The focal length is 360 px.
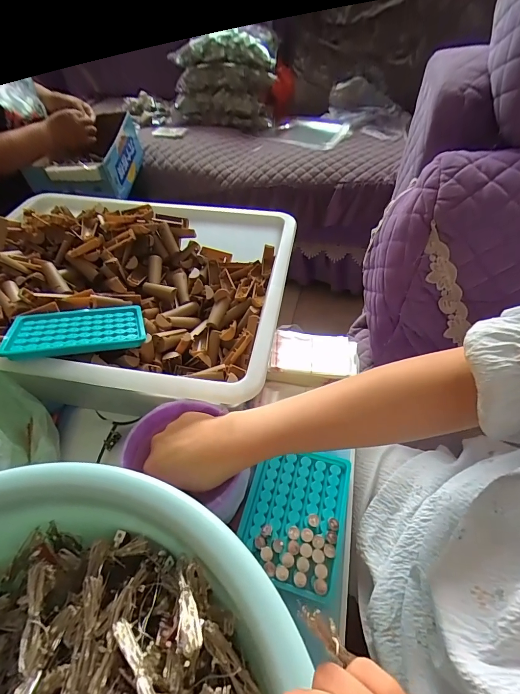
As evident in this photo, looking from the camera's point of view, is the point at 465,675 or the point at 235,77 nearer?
the point at 465,675

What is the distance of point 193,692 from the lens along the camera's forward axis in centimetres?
21.0

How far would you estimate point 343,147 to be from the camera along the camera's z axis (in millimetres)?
1057

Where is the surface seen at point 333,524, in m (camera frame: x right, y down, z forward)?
(0.070, 0.168, 0.336)

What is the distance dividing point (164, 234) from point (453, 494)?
0.48 m

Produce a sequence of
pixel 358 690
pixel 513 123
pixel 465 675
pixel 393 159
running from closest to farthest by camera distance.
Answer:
pixel 358 690
pixel 465 675
pixel 513 123
pixel 393 159

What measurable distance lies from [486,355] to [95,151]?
1.11 meters

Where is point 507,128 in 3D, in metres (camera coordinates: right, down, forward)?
(0.278, -0.245, 0.399)

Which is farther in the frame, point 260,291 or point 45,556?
point 260,291

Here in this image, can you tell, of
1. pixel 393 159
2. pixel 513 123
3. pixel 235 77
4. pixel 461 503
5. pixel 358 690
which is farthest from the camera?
pixel 235 77

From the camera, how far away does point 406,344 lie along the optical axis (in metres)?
0.47

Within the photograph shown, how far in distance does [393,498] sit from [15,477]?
1.179 ft

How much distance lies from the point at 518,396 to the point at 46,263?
513mm

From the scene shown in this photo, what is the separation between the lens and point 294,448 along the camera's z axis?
290mm

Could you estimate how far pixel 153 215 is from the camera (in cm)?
52.2

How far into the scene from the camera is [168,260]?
508 mm

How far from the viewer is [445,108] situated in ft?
1.40

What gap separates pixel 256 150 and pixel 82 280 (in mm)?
864

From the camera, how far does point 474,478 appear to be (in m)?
0.35

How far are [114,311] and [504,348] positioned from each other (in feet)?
1.26

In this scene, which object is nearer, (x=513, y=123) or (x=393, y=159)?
(x=513, y=123)

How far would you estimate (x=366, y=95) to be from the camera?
1.12 metres

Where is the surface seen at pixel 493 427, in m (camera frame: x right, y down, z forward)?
(0.174, 0.060, 0.265)
